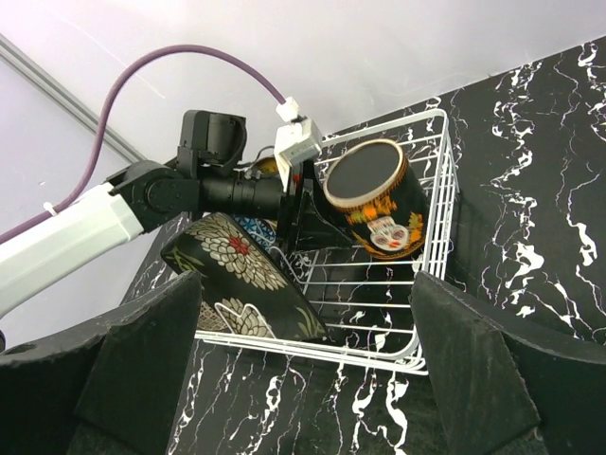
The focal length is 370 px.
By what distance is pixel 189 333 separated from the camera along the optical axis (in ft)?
0.446

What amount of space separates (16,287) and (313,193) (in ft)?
1.018

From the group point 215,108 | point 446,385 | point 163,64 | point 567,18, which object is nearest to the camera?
point 446,385

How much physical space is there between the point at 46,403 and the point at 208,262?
0.437m

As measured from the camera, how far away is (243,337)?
460 mm

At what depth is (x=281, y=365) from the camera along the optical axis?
1.651 ft

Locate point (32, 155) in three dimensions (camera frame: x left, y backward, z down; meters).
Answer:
(0.592, -0.791, -0.163)

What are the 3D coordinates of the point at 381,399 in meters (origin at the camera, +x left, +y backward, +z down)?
(-0.081, -0.401, 0.182)

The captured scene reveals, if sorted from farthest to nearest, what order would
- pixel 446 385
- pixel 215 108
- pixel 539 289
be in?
pixel 215 108
pixel 539 289
pixel 446 385

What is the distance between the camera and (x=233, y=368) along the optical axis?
55.0 cm

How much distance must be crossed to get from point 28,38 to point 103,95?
0.160m

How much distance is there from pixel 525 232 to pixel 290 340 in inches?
12.15

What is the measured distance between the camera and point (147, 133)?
0.908 metres

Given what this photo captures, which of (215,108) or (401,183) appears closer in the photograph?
(401,183)

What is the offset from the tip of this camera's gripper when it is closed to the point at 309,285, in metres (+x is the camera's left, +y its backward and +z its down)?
(-0.005, -0.411, 0.062)

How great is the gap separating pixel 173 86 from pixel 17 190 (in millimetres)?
388

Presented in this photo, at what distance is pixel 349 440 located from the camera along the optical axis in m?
0.394

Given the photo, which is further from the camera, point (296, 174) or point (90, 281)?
point (90, 281)

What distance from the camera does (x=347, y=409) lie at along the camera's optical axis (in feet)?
1.367

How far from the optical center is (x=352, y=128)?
0.751 m

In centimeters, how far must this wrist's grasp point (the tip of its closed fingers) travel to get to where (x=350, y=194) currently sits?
27.7

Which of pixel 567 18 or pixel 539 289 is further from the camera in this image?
pixel 567 18

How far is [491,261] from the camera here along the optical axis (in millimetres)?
422

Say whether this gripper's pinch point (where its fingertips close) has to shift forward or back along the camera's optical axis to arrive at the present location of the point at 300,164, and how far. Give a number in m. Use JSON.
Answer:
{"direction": "forward", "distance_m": 0.278}

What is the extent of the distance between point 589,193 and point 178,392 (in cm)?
46.1

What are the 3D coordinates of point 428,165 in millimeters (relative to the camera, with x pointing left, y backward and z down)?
(-186, -567, -101)

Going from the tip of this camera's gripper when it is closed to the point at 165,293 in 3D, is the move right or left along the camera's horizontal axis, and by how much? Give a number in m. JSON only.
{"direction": "left", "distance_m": 0.042}
